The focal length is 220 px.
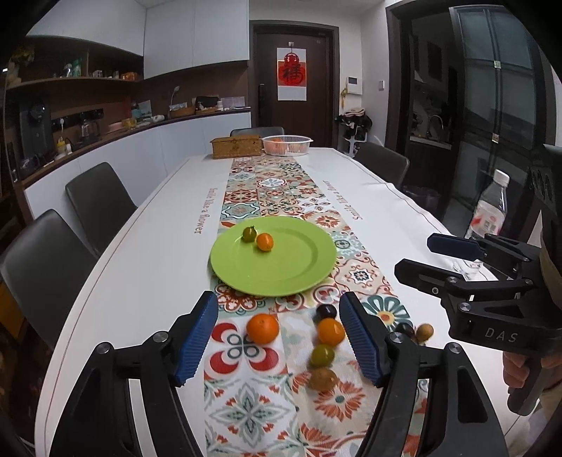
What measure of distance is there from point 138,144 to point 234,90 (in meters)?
1.090

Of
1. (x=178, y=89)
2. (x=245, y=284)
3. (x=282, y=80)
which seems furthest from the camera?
(x=282, y=80)

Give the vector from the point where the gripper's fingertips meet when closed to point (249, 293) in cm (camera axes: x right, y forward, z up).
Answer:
(-3.9, 15.6, -3.9)

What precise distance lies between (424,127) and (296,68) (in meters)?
1.765

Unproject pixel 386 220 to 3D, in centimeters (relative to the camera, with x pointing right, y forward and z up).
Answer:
(26.7, 48.6, 4.5)

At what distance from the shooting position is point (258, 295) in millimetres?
294

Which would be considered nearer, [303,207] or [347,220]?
[347,220]

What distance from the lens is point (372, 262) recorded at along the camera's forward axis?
1.189ft

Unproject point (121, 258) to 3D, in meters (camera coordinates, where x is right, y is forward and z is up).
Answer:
(-0.339, 0.377, -0.043)

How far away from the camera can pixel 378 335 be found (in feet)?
0.254

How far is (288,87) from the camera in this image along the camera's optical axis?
76.73 inches

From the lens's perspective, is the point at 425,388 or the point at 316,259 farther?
the point at 316,259

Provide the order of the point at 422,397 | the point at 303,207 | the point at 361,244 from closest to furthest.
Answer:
the point at 422,397 → the point at 361,244 → the point at 303,207

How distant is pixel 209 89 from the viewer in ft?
5.535

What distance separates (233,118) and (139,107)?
109.9 centimetres

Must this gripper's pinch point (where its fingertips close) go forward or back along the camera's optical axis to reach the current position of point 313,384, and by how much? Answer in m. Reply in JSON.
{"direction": "forward", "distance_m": 0.054}

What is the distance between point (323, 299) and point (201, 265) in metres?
0.215

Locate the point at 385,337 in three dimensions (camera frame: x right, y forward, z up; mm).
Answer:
(44, 75, -41)

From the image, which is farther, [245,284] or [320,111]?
[320,111]

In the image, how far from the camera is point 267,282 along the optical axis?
318mm

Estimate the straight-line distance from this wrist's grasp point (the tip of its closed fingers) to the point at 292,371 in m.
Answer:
0.142

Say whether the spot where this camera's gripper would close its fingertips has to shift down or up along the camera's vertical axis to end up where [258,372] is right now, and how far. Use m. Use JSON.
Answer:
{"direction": "down", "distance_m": 0.116}

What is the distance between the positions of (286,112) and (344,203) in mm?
2036

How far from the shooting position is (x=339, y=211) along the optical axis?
521 mm

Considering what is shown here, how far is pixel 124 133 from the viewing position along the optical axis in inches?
41.95

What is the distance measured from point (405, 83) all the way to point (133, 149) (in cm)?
230.0

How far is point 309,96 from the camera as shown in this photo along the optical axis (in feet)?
6.683
